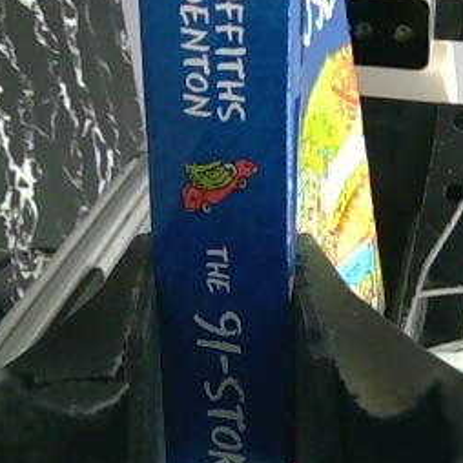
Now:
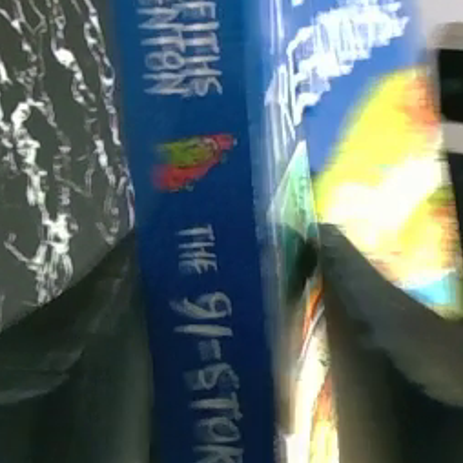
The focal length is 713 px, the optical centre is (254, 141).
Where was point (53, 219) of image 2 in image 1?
[19, 164]
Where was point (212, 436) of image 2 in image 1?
moved
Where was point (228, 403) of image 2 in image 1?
moved
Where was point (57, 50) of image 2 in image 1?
out of view
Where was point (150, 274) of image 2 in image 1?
on the gripper
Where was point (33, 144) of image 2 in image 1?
out of view
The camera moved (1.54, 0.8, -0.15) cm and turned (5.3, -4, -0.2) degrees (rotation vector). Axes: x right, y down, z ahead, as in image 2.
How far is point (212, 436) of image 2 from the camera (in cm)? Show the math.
Match in image 1: it moved, so can't triangulate
Estimated depth ≈ 10.0 cm
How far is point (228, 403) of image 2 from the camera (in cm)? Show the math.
Match in image 1: it moved, so can't triangulate
Estimated depth ≈ 10.0 cm
